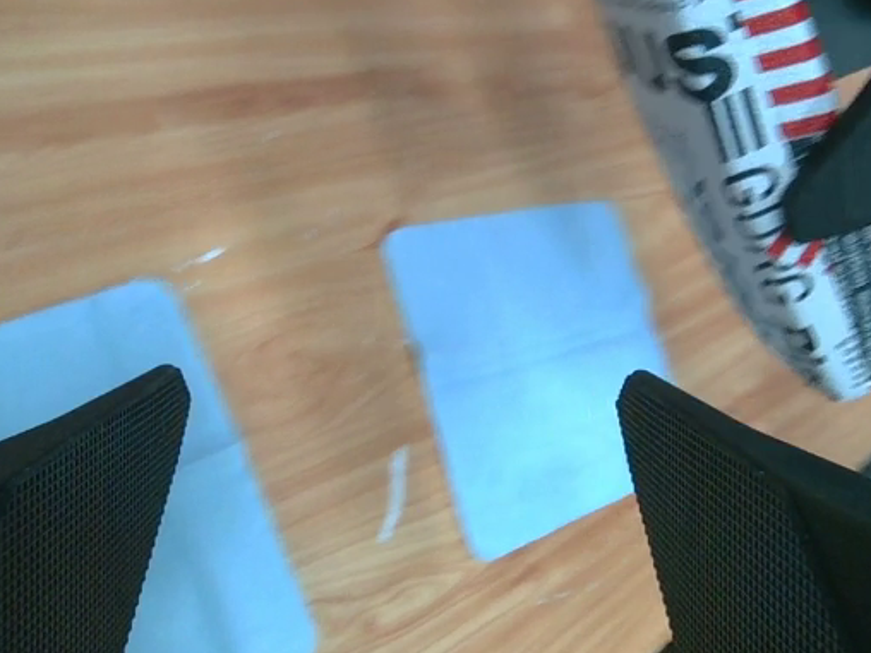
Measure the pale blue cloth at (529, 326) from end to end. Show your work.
True size ≈ 13.4 cm
Opposite edges: (498, 214), (583, 514)
Apparent size = √((583 − 498)² + (514 − 214)²) = 312 px
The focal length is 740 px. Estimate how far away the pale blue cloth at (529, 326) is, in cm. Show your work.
Depth = focal length × true size / apparent size = 740 × 13.4 / 312 = 31.8 cm
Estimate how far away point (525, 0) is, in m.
0.382
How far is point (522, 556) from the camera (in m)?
0.289
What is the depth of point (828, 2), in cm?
20.2
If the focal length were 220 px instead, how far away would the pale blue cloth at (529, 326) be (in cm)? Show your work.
Depth = focal length × true size / apparent size = 220 × 13.4 / 312 = 9.4 cm
